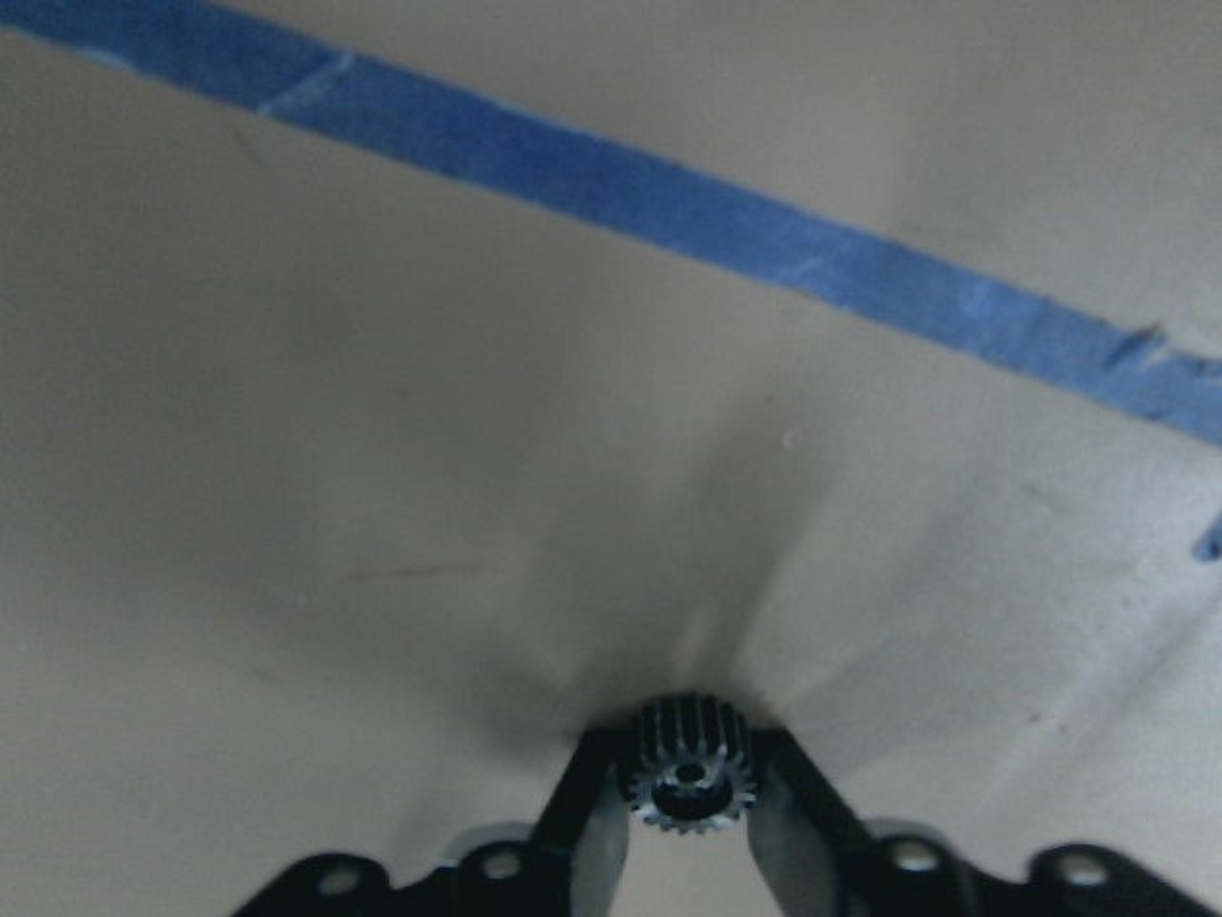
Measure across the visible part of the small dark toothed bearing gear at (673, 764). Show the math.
True size ≈ 2.0 cm
Edges: (631, 764), (753, 764)
Apparent size = 753 − 631 = 122 px
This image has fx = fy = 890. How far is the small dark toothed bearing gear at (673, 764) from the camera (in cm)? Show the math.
Distance from the camera = focal length × true size / apparent size = 890 × 2.0 / 122 = 14.6 cm
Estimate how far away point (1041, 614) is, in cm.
13.8
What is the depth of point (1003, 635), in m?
0.140
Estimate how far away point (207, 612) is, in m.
0.137
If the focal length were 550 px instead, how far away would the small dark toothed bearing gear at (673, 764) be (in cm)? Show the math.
Distance from the camera = focal length × true size / apparent size = 550 × 2.0 / 122 = 9.0 cm
